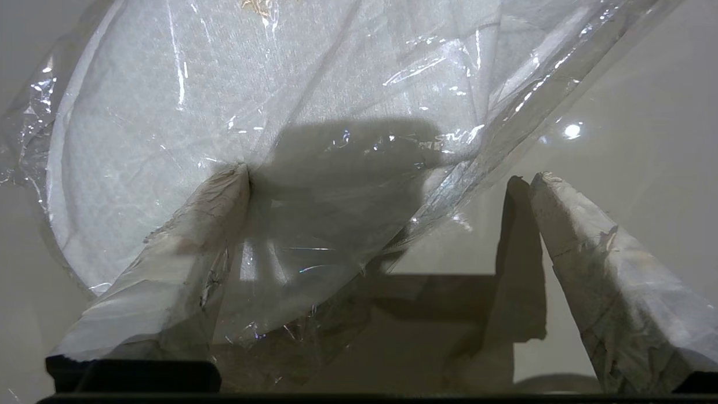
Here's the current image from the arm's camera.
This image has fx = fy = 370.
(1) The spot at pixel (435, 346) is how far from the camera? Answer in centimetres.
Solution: 31.6
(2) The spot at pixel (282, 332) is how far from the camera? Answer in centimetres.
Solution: 28.8
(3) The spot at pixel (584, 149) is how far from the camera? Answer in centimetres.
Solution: 30.9
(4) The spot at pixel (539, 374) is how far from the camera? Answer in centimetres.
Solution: 30.2
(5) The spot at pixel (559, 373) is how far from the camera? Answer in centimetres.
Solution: 30.0
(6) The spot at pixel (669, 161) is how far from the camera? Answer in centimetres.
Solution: 29.7
